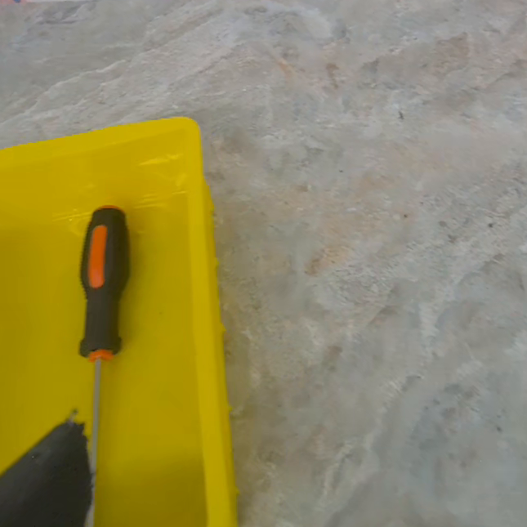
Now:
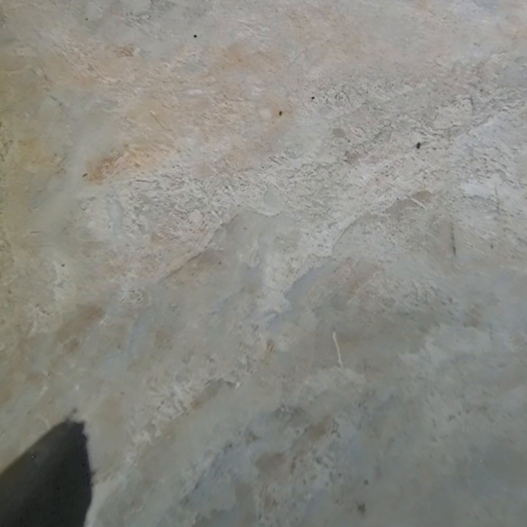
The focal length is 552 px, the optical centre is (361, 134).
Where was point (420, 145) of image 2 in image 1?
[491, 225]
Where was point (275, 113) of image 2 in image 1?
[402, 217]
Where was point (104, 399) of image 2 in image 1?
[357, 393]
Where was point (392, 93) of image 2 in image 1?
[468, 192]
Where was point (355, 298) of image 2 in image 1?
[473, 322]
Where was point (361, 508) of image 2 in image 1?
[498, 429]
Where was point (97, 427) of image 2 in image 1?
[359, 408]
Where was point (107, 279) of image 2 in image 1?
[338, 330]
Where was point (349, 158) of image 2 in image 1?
[452, 239]
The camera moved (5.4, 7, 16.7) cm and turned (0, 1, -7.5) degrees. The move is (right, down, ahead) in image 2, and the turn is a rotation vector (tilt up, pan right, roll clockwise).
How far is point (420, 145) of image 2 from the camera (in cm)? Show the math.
Match in image 1: (491, 225)
Lens distortion: small, but non-square pixels can throw off triangulation
Estimated depth ≈ 24.2 cm
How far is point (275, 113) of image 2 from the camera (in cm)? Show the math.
Match in image 1: (402, 217)
Lens distortion: small, but non-square pixels can throw off triangulation
Estimated depth ≈ 24.7 cm
